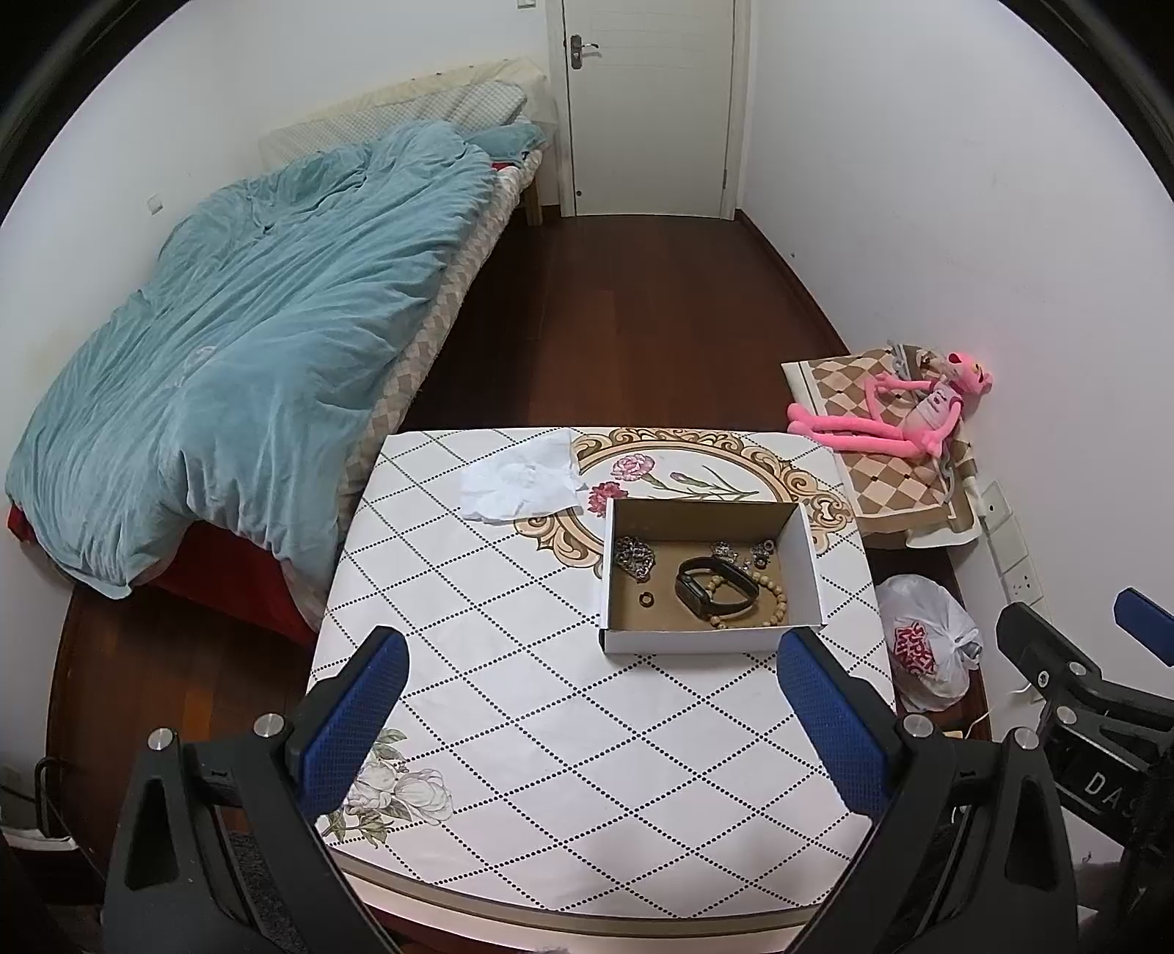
Going by the picture alone, is the white plastic bag at <935, 641> up or down from the pink plush toy at <927, 425>? Pick one.
a: up
b: down
Answer:
b: down
If you use the white plastic bag at <935, 641> as a reference, is the jewelry at <633, 555> on the left or the right in the photo?
a: right
b: left
Answer:
b: left
To bring the pink plush toy at <927, 425> to the jewelry at <633, 555>, should the robot move it toward the left or the right side of the image?
a: right
b: left
Answer:
b: left
Across the image, toward the white tissue at <532, 478>, which way does the pink plush toy at <927, 425> need to go? Left or right?
a: left
b: right
Answer:
a: left
